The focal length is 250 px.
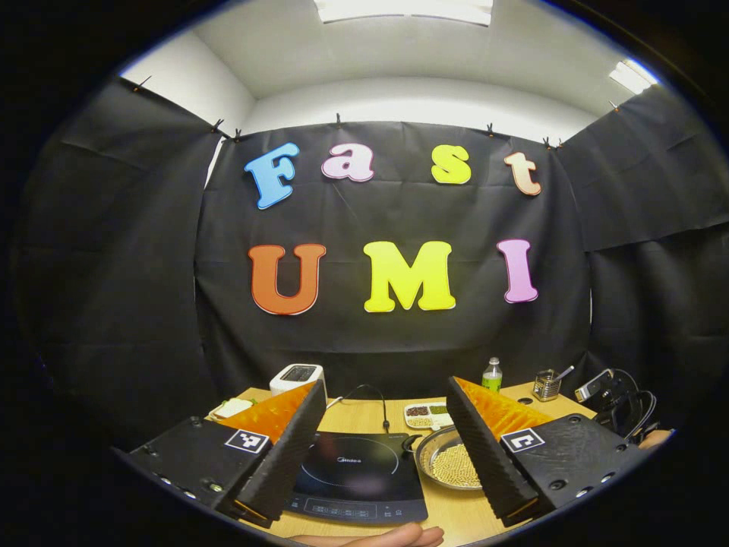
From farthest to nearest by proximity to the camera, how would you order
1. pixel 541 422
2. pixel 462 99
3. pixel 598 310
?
pixel 462 99 > pixel 598 310 > pixel 541 422

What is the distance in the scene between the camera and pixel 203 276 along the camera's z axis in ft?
2.91

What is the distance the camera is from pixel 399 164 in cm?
100.4

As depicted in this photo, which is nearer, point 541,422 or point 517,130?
point 541,422

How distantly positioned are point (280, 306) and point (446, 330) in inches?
25.39

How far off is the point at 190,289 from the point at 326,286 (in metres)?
0.59

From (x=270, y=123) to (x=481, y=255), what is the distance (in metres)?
1.68

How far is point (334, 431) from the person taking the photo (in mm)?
545

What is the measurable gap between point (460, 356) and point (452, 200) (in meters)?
0.74

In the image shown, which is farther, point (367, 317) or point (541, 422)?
point (367, 317)

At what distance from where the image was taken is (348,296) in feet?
2.98

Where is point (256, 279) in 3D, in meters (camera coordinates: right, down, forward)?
(-0.441, 0.028, 0.917)

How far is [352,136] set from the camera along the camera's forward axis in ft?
3.45

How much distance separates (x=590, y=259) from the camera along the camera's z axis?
792 millimetres

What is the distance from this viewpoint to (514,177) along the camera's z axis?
96.2 cm

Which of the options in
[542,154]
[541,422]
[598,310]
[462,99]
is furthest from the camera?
[462,99]

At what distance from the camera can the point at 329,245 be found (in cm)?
94.9

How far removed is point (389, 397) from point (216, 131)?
1683 millimetres

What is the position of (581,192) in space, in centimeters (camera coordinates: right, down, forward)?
(112.3, -50.3, 82.3)

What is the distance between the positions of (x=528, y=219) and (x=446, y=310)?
0.64m

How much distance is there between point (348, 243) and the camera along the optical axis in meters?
0.95

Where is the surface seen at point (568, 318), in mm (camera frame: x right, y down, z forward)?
(907, 231, 787)
